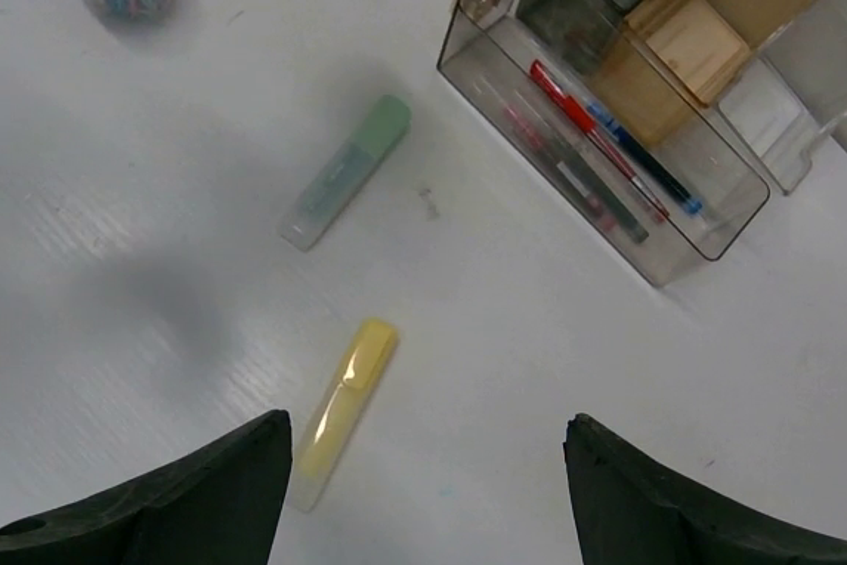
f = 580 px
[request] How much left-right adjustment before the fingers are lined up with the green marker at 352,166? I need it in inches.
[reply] 2.2 in left
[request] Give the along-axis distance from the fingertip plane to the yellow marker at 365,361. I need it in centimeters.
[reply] 13.3 cm
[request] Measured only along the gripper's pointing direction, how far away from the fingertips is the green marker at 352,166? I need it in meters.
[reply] 0.240 m
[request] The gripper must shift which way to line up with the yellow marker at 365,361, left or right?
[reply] Left
